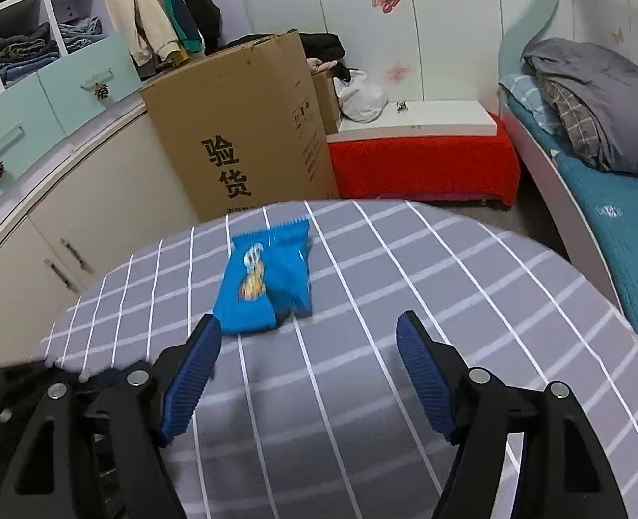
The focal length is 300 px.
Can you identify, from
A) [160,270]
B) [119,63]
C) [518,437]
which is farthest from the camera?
[119,63]

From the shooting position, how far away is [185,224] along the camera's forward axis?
1.030 meters

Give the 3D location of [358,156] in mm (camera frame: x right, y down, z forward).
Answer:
(156, -394, 1114)

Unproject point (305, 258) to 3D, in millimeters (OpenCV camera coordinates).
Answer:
(-9, -1, 203)

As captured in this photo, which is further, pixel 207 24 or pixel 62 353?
pixel 207 24

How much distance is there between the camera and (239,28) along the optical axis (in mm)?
1046

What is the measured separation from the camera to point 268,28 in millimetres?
1075

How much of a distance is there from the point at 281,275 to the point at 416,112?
3.936 ft

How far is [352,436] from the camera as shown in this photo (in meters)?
0.132

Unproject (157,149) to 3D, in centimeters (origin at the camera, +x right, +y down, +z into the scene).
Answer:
(-53.5, -36.0, 85.5)

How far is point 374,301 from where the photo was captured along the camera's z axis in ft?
0.611

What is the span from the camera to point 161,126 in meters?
0.790

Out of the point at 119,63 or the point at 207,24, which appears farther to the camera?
the point at 207,24

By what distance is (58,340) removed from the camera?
217mm

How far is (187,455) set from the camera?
13.6 cm

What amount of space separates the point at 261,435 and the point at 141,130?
3.157 feet

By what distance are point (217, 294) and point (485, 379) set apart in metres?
0.193

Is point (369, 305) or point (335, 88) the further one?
point (335, 88)

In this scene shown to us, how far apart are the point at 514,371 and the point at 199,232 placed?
28.0 centimetres

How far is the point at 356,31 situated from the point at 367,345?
135.6 centimetres

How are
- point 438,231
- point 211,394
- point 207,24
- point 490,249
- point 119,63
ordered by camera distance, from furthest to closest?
point 207,24 → point 119,63 → point 438,231 → point 490,249 → point 211,394

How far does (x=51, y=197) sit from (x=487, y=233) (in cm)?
85.5

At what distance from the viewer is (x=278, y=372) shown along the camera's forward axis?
6.54 inches
